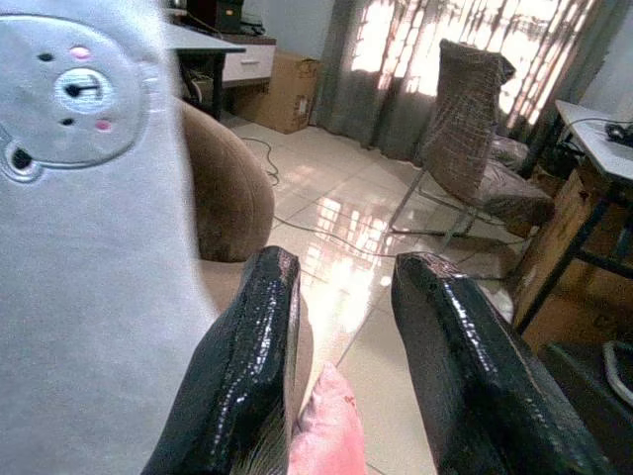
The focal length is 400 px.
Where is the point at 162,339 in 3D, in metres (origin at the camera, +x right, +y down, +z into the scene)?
(-0.091, 0.063, 0.242)

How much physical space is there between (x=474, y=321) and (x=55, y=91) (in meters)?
0.20

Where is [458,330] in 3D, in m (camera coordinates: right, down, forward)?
(0.024, 0.016, 0.066)

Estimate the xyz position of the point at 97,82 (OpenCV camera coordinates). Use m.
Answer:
(-0.102, -0.071, 0.189)

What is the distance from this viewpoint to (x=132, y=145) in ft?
0.68

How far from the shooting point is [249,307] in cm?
7.1

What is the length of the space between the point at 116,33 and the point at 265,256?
0.17 meters

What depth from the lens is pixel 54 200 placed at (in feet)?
0.63

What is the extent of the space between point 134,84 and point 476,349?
0.664ft

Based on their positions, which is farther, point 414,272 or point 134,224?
point 134,224

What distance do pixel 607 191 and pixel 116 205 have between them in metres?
1.04

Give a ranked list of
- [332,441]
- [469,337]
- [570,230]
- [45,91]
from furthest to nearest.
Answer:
[570,230]
[332,441]
[45,91]
[469,337]

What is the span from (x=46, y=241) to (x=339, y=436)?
555mm

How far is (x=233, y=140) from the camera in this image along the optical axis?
837 mm

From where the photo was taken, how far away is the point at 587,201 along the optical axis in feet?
4.09

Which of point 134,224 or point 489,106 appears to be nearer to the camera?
point 134,224

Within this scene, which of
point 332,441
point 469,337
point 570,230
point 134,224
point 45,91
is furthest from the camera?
point 570,230

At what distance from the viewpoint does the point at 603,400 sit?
825 mm

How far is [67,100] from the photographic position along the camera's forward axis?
183 millimetres

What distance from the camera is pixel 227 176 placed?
78.8 cm

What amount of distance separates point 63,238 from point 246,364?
178mm

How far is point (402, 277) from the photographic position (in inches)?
3.75

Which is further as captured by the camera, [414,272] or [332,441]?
[332,441]
